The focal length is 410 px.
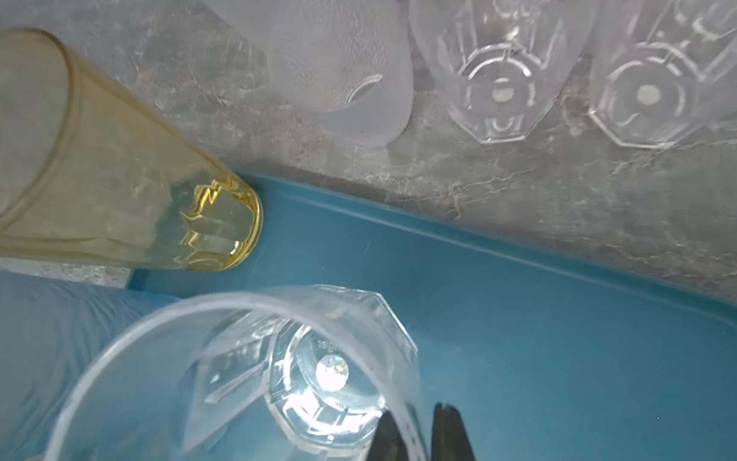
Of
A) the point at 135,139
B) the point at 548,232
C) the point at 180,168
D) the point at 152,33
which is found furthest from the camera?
the point at 152,33

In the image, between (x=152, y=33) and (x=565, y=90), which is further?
(x=152, y=33)

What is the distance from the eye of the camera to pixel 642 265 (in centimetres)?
21.2

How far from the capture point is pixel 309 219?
10.78 inches

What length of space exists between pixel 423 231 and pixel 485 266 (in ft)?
0.139

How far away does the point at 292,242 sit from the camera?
0.275 metres

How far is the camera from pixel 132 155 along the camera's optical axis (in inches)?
7.03

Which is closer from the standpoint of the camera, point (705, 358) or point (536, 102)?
point (705, 358)

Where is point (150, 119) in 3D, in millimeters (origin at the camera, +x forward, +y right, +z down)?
(192, -96, -48)

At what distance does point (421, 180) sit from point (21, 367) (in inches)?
7.94

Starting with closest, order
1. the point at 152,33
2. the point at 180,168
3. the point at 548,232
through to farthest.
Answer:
the point at 180,168
the point at 548,232
the point at 152,33

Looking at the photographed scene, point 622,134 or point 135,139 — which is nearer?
point 135,139

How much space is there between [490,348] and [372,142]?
13.5 centimetres

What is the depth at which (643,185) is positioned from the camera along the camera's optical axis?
0.218 meters

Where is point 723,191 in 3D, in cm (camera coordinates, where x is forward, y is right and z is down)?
(20.4, 19.8, -2.0)

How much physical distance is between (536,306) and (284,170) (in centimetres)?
18.5

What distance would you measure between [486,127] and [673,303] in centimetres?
13.9

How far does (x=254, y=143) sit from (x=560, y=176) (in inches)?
8.34

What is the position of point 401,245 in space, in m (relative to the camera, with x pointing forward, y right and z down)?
(0.252, 0.022, 0.008)

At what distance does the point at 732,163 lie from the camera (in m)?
0.205

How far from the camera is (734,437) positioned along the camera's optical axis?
0.608 ft

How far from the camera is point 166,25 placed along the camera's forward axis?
348 millimetres

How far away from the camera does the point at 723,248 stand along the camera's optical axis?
0.201m
